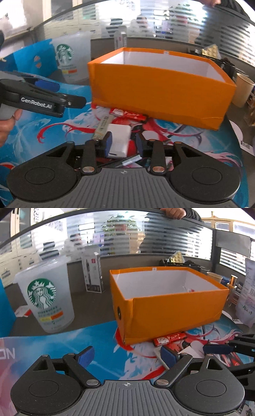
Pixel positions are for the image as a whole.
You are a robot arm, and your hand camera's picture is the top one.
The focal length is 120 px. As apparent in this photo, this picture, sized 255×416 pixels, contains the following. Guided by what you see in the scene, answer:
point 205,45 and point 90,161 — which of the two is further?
point 205,45

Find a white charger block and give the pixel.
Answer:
(119, 136)

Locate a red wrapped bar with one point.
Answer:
(127, 114)

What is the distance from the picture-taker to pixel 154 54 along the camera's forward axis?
33.3cm

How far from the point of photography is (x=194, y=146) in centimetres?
16.9

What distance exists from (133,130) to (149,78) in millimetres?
94

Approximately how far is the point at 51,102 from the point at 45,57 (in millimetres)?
527

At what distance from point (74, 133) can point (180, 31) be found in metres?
0.50

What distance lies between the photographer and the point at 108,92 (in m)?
0.24

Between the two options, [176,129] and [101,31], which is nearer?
[176,129]

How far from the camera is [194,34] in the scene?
1.140 ft

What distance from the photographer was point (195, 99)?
170 millimetres

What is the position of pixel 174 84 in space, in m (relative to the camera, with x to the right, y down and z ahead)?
(0.081, -0.034, 0.173)

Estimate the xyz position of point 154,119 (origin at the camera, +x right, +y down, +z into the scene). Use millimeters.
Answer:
(63, 25, 231)

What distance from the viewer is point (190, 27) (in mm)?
340

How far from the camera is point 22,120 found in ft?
0.79

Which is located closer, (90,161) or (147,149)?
(90,161)

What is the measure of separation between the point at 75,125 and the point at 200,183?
230 mm

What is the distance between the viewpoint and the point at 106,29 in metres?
0.48
